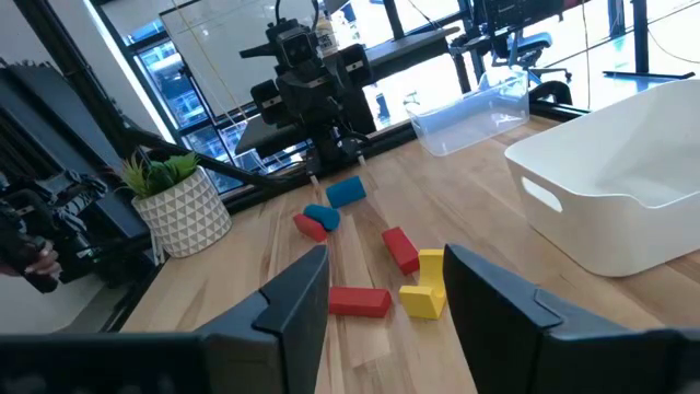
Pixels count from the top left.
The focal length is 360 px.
The range from the camera to the point at (560, 206) is 0.305m.
Comparing how far the point at (680, 94) and the point at (618, 61) are from the camera, the nearer is the point at (680, 94).
Between the point at (156, 102) and the point at (331, 198), the greater distance from the camera belongs to the point at (156, 102).
In camera coordinates, the point at (360, 189) has a depth of 0.581m.
In camera coordinates, the point at (301, 164) has a depth of 0.790m.
